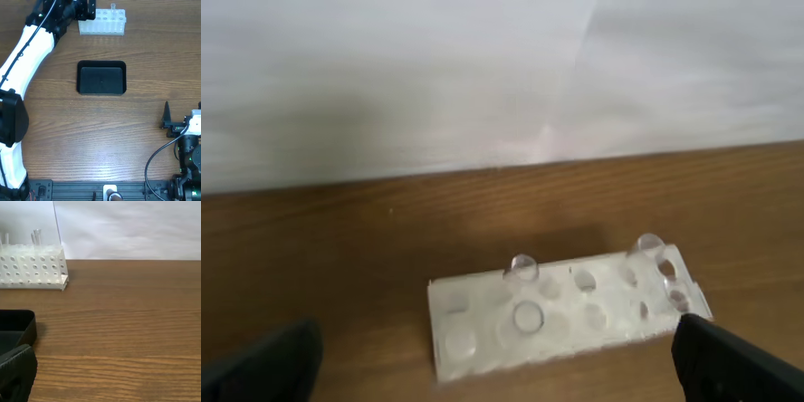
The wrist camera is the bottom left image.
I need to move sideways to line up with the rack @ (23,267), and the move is 25.1 cm to the left.
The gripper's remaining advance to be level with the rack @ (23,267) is 34.8 cm.
